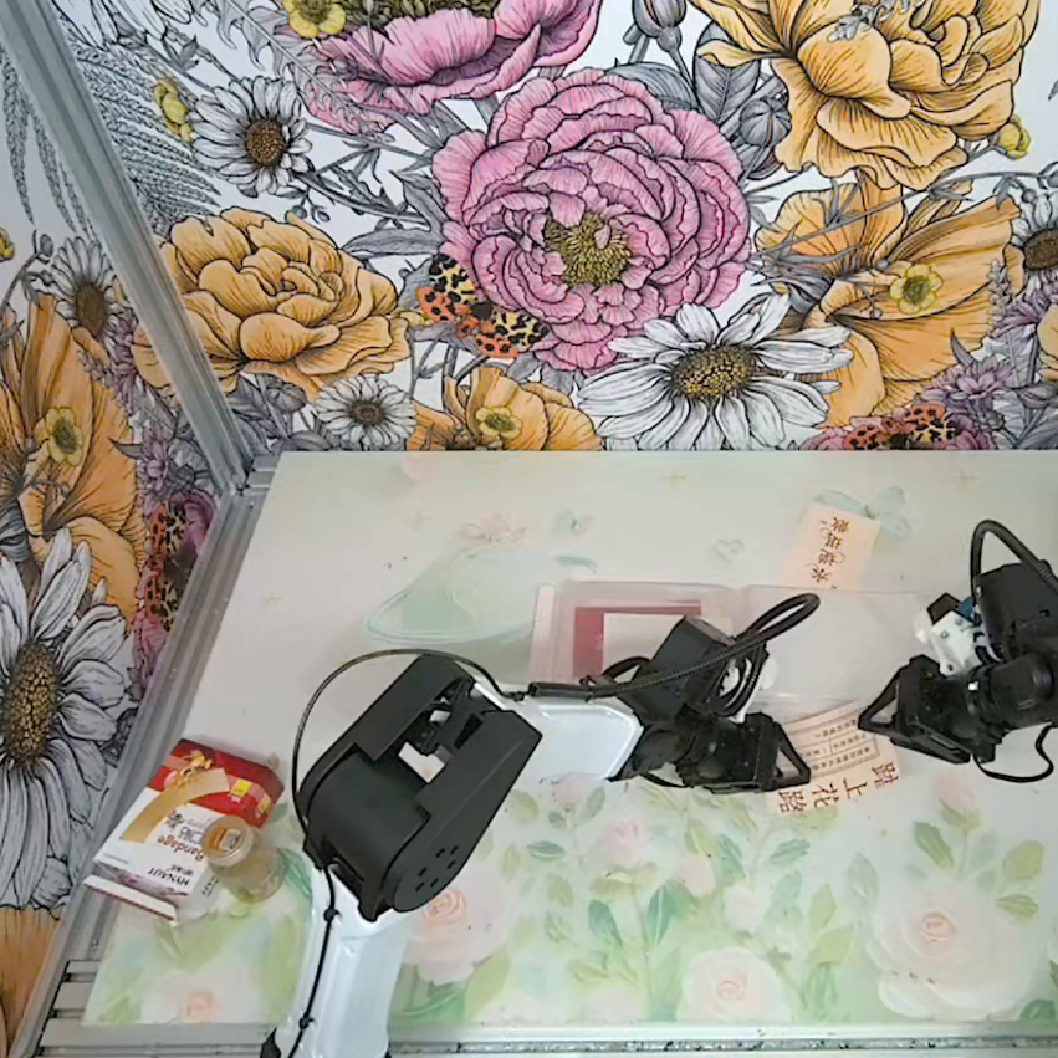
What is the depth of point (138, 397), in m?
1.058
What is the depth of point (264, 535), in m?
1.177
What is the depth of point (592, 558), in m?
1.146
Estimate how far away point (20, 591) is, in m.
0.855
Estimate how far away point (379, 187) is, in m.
0.988
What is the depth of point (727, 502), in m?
1.217
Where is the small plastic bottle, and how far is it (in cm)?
(236, 862), 80.8 cm
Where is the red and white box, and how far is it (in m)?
(153, 858), 0.855 m
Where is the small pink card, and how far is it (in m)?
(831, 547), 1.155 m
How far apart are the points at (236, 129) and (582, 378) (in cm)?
45.4
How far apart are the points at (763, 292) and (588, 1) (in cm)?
35.8
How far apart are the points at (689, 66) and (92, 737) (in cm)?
89.6
